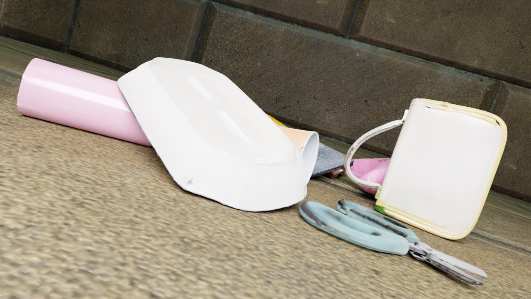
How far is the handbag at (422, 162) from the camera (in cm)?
51.2
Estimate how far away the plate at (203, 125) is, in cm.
41.7
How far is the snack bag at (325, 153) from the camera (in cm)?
77.8
